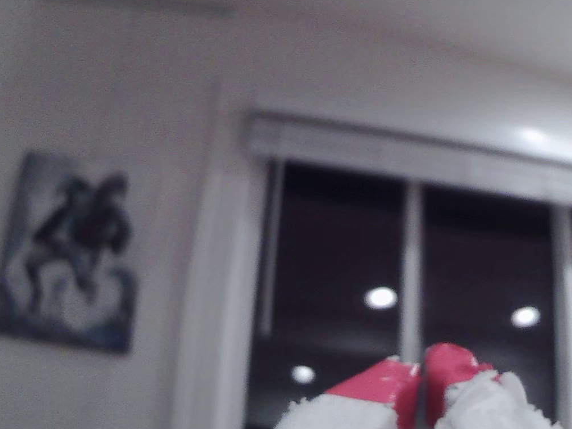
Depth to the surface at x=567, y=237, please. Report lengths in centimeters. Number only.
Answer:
197.6
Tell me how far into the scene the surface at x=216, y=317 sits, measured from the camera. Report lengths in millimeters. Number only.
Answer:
1821
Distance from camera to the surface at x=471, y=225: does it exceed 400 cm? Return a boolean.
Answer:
False
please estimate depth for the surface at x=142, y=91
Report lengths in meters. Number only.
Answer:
2.054
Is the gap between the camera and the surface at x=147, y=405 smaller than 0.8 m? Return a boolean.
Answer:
False
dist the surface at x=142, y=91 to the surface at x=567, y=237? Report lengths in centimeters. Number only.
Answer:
135.6
